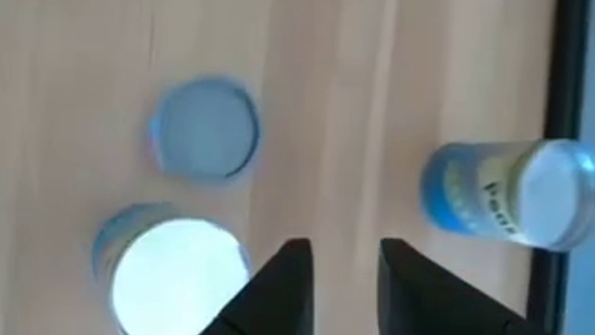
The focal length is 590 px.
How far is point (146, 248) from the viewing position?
26.7cm

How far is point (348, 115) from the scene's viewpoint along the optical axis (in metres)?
0.414

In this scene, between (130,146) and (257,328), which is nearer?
(257,328)

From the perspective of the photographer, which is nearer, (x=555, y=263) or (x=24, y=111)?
(x=24, y=111)

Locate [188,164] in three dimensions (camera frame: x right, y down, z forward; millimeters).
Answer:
(-64, -2, 343)

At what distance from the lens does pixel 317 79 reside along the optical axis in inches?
15.90

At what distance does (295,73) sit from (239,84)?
2.29 inches

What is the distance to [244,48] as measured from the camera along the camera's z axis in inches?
15.10

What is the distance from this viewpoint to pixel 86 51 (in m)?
0.345

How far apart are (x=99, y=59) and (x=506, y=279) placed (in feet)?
1.129

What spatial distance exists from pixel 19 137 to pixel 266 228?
0.529 feet

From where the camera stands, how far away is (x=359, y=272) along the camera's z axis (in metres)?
0.419

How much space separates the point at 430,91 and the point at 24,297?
305mm

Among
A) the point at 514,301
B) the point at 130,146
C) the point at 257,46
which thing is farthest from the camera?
the point at 514,301

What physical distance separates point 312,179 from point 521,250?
193 millimetres

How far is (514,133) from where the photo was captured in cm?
47.1

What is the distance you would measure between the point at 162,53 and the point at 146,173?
7.5 cm

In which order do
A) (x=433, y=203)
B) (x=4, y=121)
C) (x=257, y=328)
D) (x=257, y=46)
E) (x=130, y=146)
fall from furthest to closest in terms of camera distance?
(x=433, y=203) → (x=257, y=46) → (x=130, y=146) → (x=4, y=121) → (x=257, y=328)

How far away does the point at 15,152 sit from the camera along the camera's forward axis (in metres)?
0.330

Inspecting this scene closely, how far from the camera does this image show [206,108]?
34.9cm

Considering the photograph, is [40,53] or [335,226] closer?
[40,53]

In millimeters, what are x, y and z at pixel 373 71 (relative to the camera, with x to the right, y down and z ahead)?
(54, -68, 421)

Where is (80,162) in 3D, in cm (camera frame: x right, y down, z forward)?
(-12.8, -0.3, 34.5)
